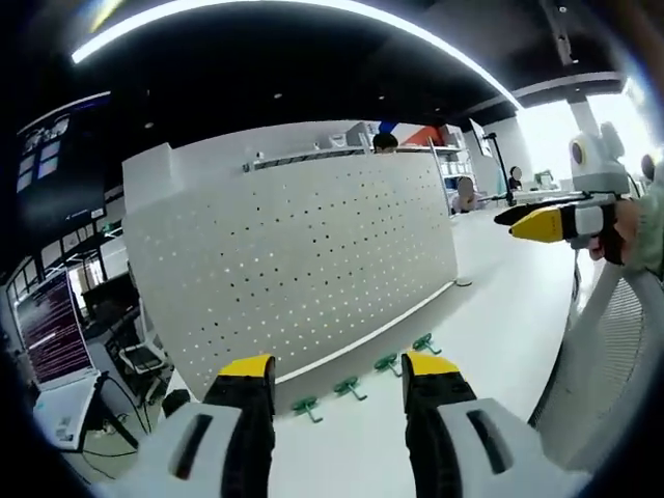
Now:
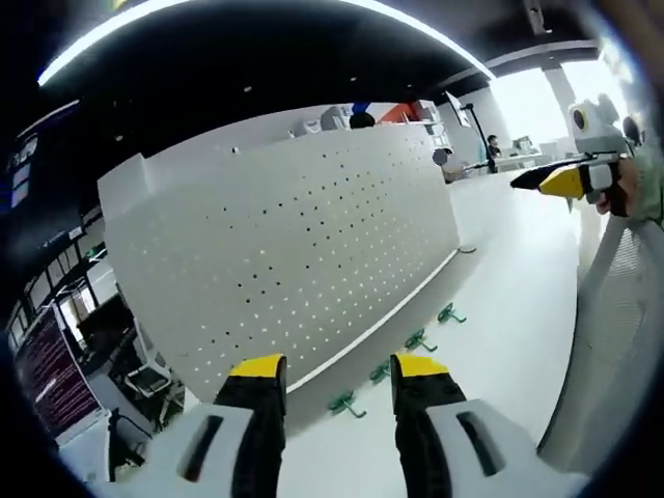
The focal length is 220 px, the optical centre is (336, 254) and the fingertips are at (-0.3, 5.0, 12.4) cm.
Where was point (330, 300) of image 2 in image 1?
[313, 312]
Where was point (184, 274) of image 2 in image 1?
[190, 269]
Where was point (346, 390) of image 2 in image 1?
[312, 396]
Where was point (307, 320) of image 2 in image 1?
[289, 326]
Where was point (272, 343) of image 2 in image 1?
[254, 342]
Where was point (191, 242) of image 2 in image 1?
[198, 242]
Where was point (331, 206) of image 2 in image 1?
[337, 223]
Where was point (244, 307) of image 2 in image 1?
[233, 305]
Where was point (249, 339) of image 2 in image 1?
[234, 334]
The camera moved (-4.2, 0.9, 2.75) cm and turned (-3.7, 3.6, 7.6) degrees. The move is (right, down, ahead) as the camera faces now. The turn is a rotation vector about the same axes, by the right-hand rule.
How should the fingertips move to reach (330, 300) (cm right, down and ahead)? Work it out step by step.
Match in image 1: (313, 312)
Lens distortion: small
Without the rotation = (313, 312) rotated by (3.7, -3.6, -7.6) degrees = (306, 301)
Shift in x = 306 - 330 = -24 px
Pixels from centre = 306 - 336 = -30 px
Depth = (focal length × move right - pixels from centre × move ahead) / shift = (220 × (-4.2) - (-30) × 2.75) / (-24) = (-924 - (-82.5)) / (-24) = -841.5 / (-24) = 35.1 cm
Right of the camera ≈ -0.9 cm
Down from the camera ≈ 7.5 cm
Offset = (right, down, depth) - fingertips = (-0.9, 7.5, 35.1) - (-0.3, 5.0, 12.4) = (-0.6, 2.5, 22.7) cm
Is that point where the fingertips would close? no
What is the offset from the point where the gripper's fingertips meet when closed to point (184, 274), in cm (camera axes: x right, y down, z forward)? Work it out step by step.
Match in image 1: (190, 269)
Lens distortion: too large to triangulate
Estimated depth ≈ 23.9 cm
Right of the camera ≈ -20.0 cm
Down from the camera ≈ 2.7 cm
Offset = (right, down, depth) - fingertips = (-20.0, 2.7, 23.9) - (-0.3, 5.0, 12.4) = (-19.7, -2.3, 11.5) cm
Is that point where the fingertips would close? no
